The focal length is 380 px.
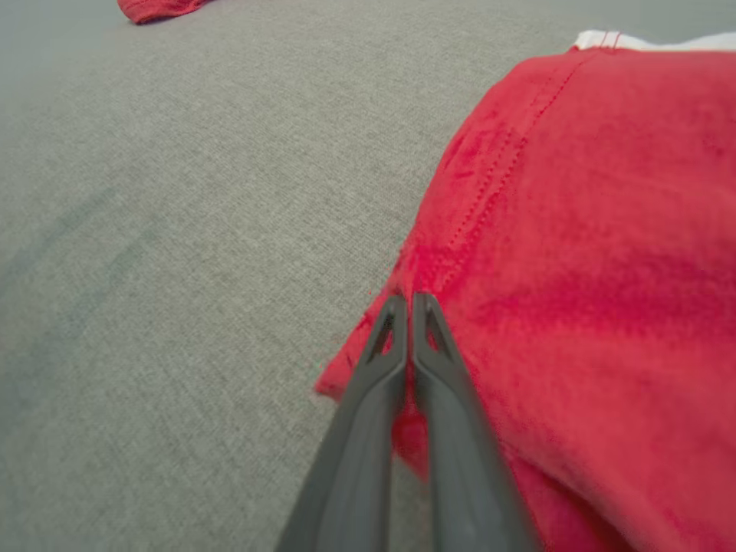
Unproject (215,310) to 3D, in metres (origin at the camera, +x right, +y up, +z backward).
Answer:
(-0.056, -0.013, -0.146)

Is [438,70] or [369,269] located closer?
[369,269]

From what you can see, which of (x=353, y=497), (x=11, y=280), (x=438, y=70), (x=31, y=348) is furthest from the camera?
(x=438, y=70)

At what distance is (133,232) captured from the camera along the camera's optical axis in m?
0.178

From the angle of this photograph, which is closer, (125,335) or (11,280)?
(125,335)

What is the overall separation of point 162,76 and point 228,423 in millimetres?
250

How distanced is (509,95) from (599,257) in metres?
0.062

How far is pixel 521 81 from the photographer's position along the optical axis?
0.386 feet

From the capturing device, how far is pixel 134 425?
0.130 meters

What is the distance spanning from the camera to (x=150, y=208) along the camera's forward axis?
0.184m

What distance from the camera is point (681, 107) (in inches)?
3.61

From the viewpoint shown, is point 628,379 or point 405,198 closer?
point 628,379

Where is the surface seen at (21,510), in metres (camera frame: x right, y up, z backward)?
(-0.115, -0.077, -0.127)

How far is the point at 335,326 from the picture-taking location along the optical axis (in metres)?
0.132

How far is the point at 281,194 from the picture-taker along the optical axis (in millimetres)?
173

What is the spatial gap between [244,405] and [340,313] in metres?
0.042

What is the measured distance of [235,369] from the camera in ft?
0.431

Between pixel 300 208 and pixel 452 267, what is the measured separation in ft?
0.278

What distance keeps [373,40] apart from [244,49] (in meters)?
0.092

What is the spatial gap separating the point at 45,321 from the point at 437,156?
18.2 cm

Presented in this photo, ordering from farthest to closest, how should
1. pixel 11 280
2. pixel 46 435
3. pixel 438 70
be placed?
pixel 438 70, pixel 11 280, pixel 46 435

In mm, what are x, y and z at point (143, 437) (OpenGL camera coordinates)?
(-73, -53, -127)

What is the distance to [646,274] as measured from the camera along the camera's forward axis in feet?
0.269
